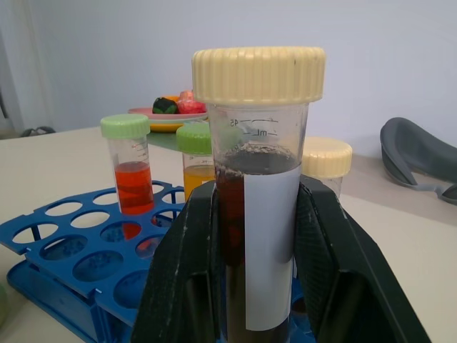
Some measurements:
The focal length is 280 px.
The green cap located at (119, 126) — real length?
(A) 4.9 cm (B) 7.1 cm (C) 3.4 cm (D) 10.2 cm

(C) 3.4 cm

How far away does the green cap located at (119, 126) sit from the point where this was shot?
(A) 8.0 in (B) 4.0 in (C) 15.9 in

(A) 8.0 in

